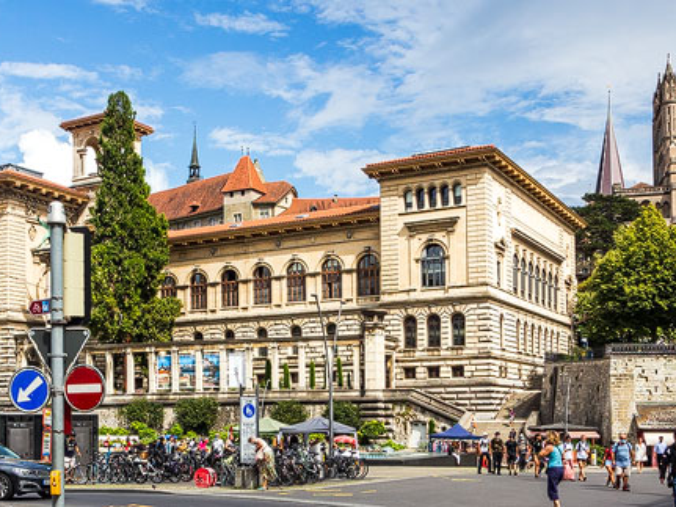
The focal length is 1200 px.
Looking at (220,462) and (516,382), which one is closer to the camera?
(220,462)

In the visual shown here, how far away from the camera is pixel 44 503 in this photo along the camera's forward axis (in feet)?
83.1

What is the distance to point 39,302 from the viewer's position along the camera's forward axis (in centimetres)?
1240

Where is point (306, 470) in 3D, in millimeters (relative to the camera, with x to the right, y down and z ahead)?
(-879, 6010, 33252)

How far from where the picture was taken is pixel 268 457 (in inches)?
1244

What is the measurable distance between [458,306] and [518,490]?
2993 centimetres

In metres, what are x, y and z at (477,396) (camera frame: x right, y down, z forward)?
(6.72, 6.89, 58.30)

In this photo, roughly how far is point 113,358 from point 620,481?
32627mm

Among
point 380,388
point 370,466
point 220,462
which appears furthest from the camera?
point 380,388

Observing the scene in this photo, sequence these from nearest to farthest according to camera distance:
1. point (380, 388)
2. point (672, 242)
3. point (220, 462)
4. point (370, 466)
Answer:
point (220, 462)
point (370, 466)
point (380, 388)
point (672, 242)

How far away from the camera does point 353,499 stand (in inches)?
1041

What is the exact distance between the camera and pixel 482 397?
191 feet

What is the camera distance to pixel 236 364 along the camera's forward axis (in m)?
36.8

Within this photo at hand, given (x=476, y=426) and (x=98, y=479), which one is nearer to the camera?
(x=98, y=479)

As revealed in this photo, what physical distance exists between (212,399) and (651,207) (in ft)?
106

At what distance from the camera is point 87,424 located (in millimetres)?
35642

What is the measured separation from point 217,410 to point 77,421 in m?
19.6

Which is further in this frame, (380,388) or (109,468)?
(380,388)

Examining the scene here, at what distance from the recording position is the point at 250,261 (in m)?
68.1

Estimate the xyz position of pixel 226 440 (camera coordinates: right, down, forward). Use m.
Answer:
(-4.12, 6.89, 44.06)

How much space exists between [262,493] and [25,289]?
40.8m

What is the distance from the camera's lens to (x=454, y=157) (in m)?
59.0

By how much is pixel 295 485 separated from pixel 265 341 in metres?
24.5
